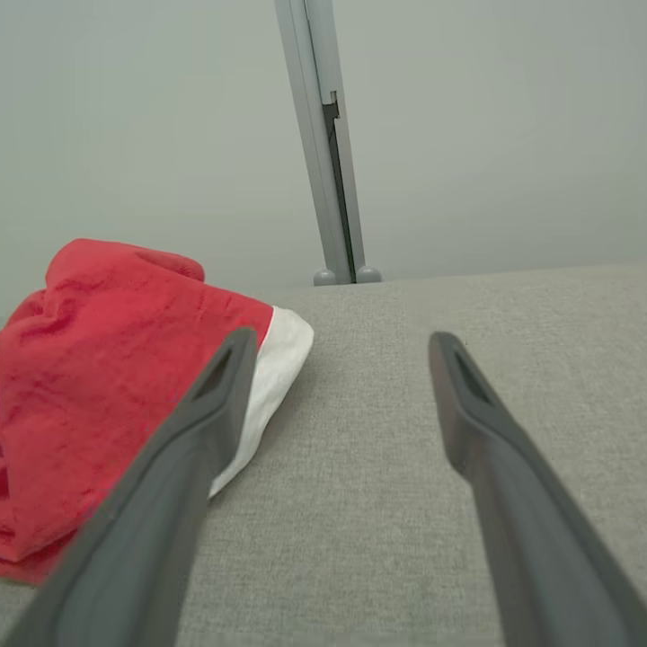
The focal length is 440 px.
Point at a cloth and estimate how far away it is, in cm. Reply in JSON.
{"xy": [84, 371], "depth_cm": 18.3}
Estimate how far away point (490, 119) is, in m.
0.57
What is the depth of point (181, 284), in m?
0.22
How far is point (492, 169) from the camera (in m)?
0.60
